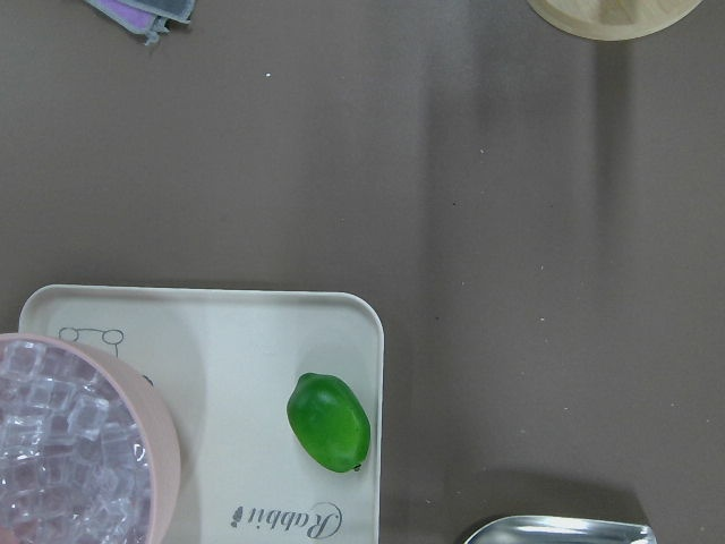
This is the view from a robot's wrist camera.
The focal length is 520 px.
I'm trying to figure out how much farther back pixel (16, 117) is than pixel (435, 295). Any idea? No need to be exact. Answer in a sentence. Relative to pixel (435, 295), pixel (16, 117) is further back by 3 inches.
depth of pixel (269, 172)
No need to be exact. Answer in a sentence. Pixel (269, 172) has a depth from the camera of 16 inches.
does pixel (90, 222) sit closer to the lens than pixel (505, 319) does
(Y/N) N
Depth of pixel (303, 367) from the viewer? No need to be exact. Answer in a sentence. The distance from the camera to pixel (303, 367) is 16 inches.
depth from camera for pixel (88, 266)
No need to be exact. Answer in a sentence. Relative to the camera, pixel (88, 266) sits at a depth of 17 inches.
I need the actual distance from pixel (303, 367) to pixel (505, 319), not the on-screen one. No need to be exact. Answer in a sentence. distance from pixel (303, 367) to pixel (505, 319) is roughly 6 inches
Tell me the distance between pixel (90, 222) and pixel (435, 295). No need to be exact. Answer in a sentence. The real-world distance between pixel (90, 222) and pixel (435, 295) is approximately 12 inches.
